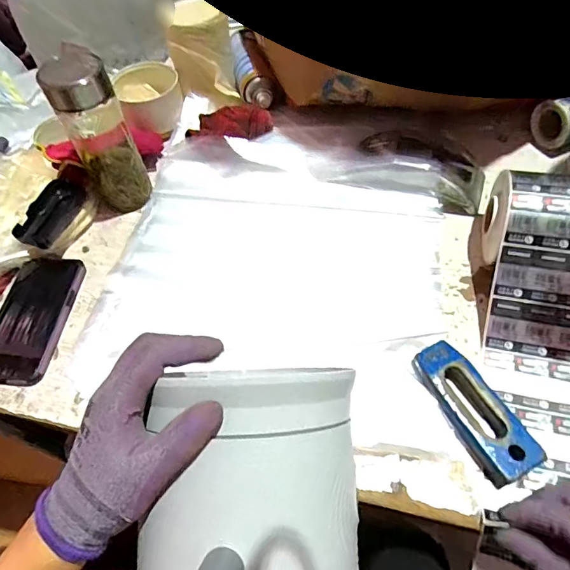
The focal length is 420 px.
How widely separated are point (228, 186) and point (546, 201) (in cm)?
38.2

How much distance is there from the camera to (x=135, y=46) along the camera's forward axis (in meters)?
0.93

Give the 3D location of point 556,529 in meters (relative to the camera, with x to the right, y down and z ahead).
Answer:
(0.209, 0.189, 0.326)

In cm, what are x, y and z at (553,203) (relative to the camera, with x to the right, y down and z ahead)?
(27.8, -8.5, 43.8)

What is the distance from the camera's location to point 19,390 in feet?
1.54

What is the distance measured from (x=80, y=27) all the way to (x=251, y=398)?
1013 mm

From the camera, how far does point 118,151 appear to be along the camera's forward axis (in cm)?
54.1

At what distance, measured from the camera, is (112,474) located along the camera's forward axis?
0.827 ft

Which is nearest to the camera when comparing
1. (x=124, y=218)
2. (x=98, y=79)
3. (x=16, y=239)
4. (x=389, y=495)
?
(x=389, y=495)

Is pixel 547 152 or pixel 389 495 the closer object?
pixel 389 495

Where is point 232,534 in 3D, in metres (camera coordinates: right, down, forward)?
(-0.031, 0.148, 0.250)

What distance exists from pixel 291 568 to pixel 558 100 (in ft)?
2.13

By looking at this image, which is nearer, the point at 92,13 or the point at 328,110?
the point at 328,110

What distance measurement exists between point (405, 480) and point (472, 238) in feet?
1.03

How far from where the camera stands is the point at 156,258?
55.8 centimetres

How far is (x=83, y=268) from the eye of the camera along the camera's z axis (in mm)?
549

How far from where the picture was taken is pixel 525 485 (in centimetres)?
38.7

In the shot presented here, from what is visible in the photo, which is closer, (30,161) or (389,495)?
(389,495)

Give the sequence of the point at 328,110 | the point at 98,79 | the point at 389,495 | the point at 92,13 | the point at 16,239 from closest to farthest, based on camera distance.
the point at 389,495 → the point at 98,79 → the point at 16,239 → the point at 328,110 → the point at 92,13

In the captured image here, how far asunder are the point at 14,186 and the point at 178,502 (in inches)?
20.88

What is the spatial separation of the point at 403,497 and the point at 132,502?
25.0 centimetres

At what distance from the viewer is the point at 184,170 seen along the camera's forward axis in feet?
1.93

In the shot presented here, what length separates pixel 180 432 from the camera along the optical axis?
0.790 feet
